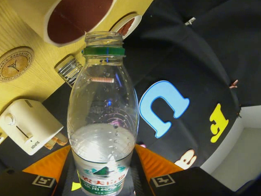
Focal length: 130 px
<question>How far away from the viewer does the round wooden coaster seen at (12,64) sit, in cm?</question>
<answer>17.0 cm.</answer>
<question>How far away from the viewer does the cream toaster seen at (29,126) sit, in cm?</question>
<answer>25.3 cm.</answer>
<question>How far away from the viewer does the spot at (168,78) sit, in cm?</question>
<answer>78.5 cm.</answer>
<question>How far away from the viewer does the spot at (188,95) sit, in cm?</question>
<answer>82.6 cm.</answer>
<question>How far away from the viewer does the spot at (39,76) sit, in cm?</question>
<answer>29.9 cm.</answer>
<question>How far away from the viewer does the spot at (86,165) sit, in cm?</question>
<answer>9.8 cm.</answer>
